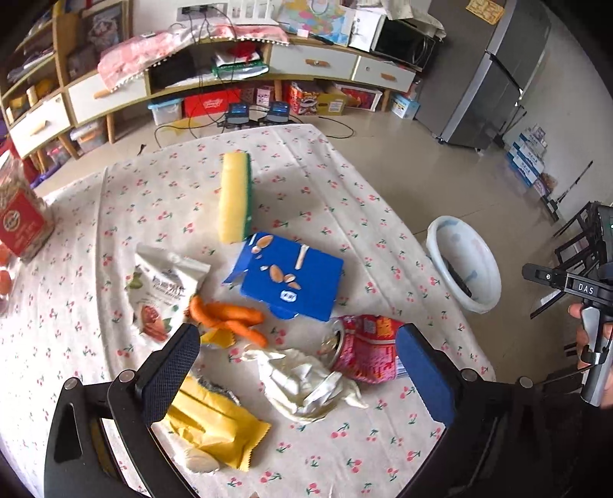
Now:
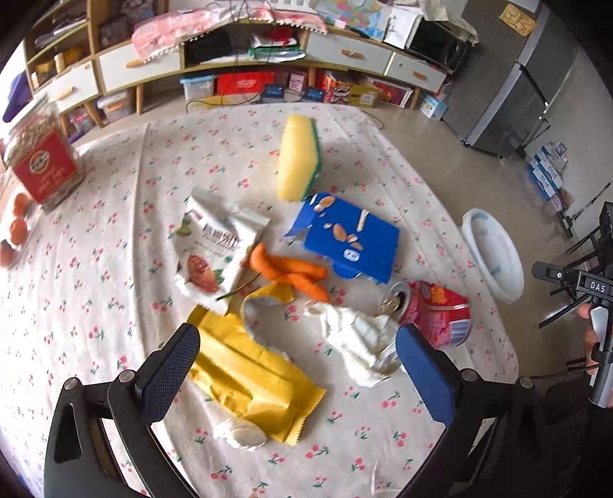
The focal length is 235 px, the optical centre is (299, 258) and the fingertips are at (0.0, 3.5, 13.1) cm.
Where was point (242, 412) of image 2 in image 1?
[198, 443]
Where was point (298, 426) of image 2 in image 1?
[246, 455]
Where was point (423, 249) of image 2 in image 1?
[374, 275]
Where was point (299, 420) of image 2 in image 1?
[247, 451]
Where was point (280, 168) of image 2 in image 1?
[219, 211]
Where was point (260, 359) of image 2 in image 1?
[205, 399]
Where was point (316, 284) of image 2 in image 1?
[252, 329]
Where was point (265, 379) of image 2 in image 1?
[212, 416]
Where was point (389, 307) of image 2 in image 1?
[329, 346]
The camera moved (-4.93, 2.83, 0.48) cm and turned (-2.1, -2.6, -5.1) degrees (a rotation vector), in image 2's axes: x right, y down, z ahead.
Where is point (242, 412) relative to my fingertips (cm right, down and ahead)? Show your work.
In image 1: (198, 443)
Lens distortion: too large to triangulate
Depth by eye: about 14.1 cm
Right of the camera: about -4.2 cm
Down from the camera: about 11.2 cm
From the fingertips = (right, down, depth) - fingertips = (-4.2, 11.2, 14.1) - (0.0, 3.5, 13.1) = (-4.2, 7.7, 1.0) cm
Would closing now pinch that exact spot? no
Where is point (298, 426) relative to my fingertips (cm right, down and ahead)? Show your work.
In image 1: (246, 455)
Lens distortion: too large to triangulate
Depth by eye: about 14.0 cm
Right of the camera: about -0.1 cm
Down from the camera: about 12.2 cm
From the fingertips = (right, down, depth) - fingertips = (-0.1, 12.2, 14.0) - (0.0, 3.5, 13.1) = (-0.1, 8.7, 0.9) cm
Would closing now pinch that exact spot? no
